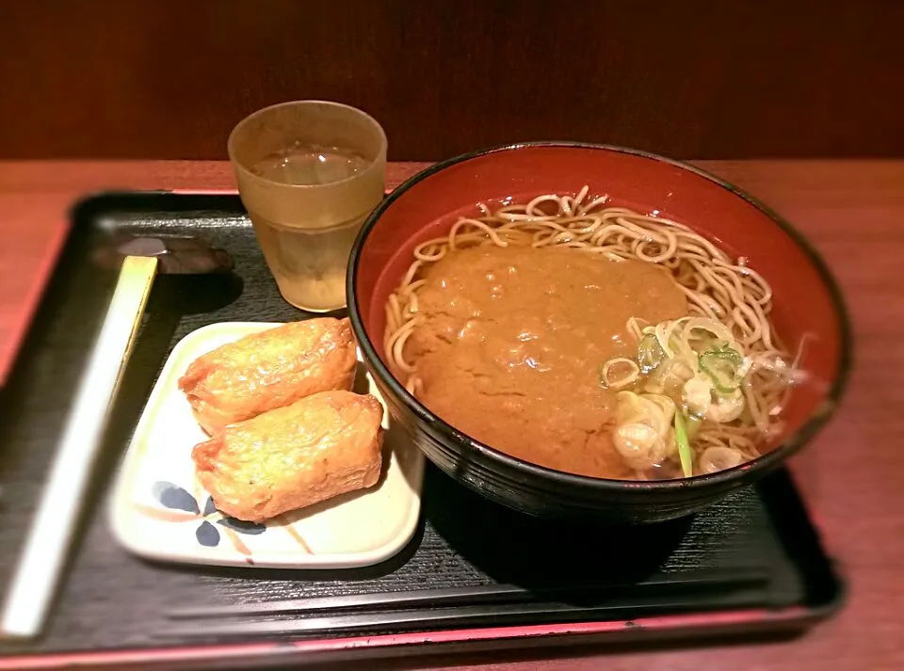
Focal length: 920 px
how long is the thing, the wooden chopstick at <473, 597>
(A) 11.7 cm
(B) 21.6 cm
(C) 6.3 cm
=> B
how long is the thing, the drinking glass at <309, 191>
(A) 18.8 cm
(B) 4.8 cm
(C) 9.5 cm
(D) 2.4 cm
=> C
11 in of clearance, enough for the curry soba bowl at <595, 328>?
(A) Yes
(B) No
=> A
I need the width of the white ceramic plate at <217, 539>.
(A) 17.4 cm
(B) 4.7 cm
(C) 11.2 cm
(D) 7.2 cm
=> C
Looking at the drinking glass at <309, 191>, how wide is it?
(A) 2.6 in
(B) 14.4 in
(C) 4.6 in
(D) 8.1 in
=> A
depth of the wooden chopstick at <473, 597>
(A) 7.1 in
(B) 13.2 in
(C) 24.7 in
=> B
